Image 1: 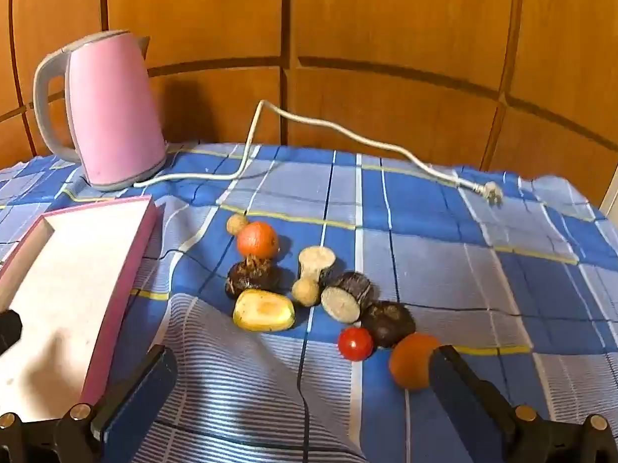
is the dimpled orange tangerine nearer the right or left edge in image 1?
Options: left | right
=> right
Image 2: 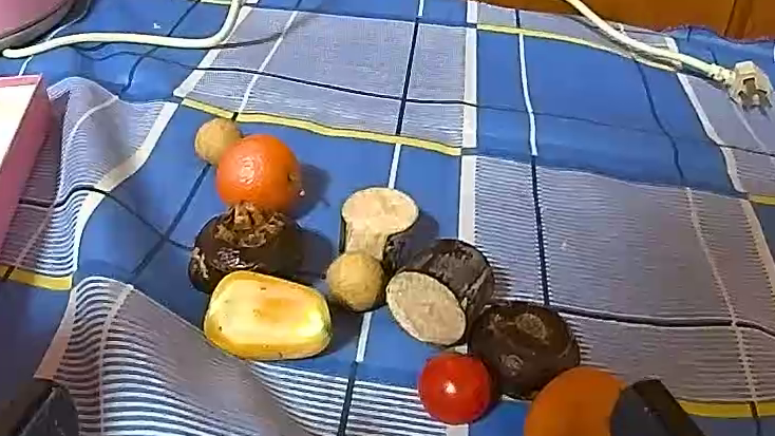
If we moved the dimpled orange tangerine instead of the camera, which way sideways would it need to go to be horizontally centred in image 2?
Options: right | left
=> right
